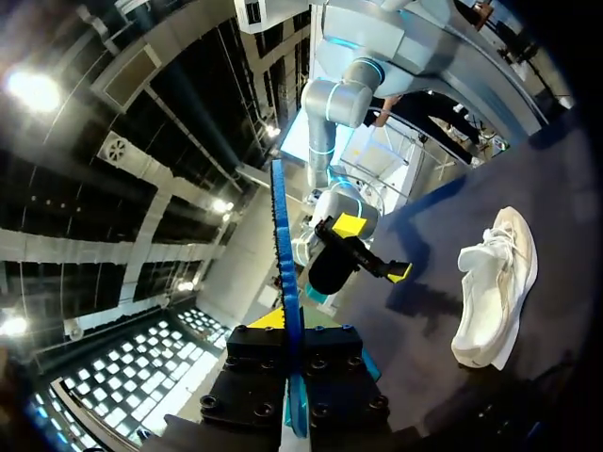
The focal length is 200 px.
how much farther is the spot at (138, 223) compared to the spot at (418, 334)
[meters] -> 3.23
